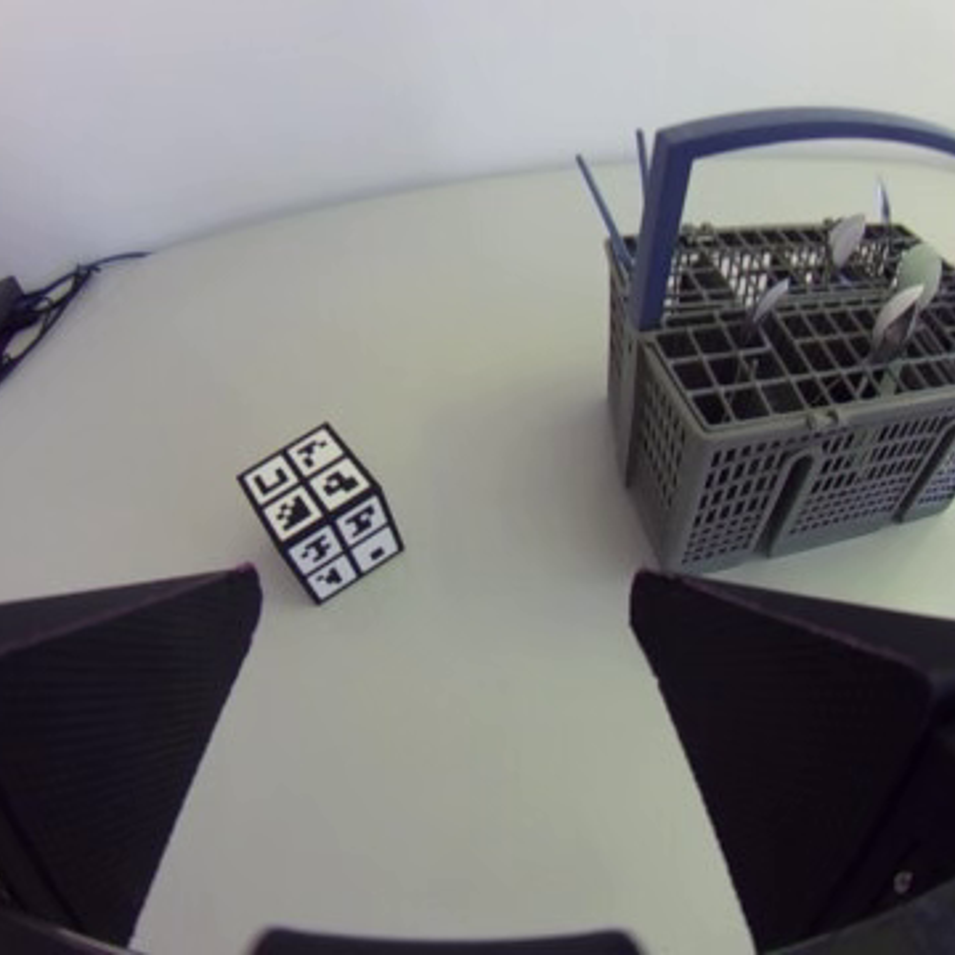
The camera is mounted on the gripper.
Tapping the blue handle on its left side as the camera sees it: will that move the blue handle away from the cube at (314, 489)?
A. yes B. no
A
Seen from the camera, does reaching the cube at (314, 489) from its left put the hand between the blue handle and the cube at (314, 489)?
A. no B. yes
A
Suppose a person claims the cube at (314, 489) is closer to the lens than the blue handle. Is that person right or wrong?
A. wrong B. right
A
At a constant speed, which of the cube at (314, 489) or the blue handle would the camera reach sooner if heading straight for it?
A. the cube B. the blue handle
B
